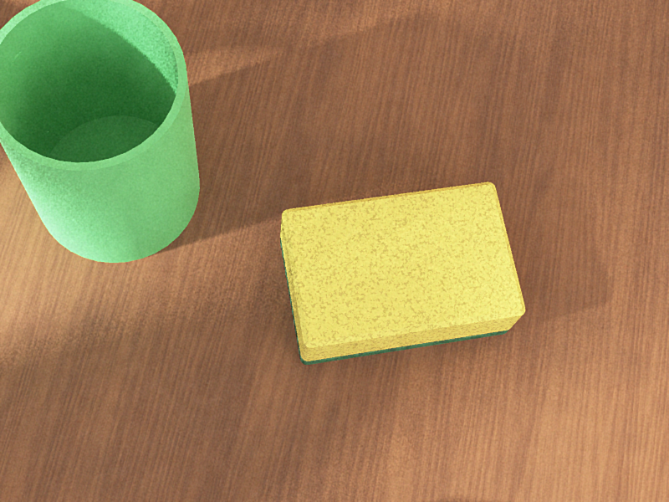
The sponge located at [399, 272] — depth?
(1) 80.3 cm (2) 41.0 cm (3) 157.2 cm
2

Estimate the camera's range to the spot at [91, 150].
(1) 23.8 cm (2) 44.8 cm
2

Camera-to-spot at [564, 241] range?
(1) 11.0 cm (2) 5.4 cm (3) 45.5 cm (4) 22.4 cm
3

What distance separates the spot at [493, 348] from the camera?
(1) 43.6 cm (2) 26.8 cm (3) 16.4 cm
1

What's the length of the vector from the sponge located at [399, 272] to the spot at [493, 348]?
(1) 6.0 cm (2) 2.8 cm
1

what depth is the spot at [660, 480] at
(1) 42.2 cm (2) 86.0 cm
1

